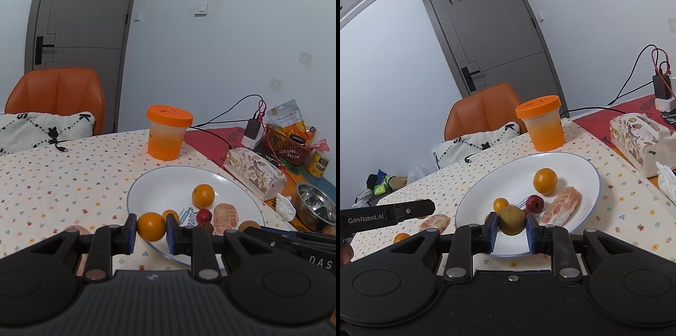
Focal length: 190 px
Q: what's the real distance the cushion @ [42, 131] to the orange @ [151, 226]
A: roughly 0.726 m
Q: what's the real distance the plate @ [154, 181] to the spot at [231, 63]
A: roughly 0.856 m
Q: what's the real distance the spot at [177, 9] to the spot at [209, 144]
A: roughly 1.085 m
